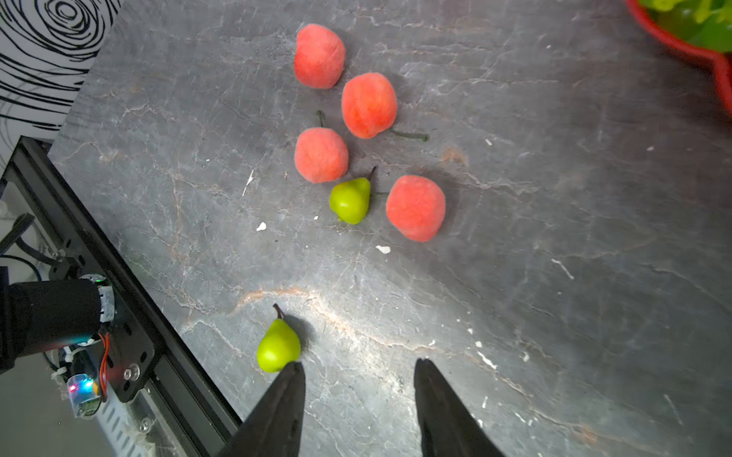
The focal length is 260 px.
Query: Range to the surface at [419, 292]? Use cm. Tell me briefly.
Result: I'd estimate 18.9cm.
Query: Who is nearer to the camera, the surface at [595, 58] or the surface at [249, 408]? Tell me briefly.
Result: The surface at [595, 58] is nearer the lens.
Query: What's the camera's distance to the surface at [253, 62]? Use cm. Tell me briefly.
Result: That's 26.2cm.
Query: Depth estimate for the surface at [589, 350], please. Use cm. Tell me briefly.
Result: The camera is 15.5cm from the surface at [589, 350].
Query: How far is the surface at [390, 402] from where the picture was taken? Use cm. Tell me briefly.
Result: Maybe 18.7cm.
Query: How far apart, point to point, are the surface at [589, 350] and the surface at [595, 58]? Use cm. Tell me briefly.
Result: I get 17.5cm.
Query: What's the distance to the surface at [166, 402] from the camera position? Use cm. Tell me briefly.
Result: I'd estimate 25.3cm.
